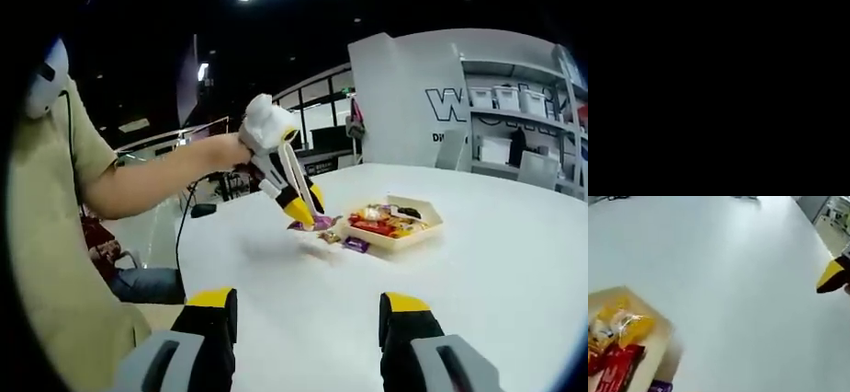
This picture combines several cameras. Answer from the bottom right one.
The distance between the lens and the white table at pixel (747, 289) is 12.8 in.
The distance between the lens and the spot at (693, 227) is 21.2 in.
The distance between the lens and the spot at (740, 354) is 9.0 in.
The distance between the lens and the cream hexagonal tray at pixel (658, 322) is 8.7 in.
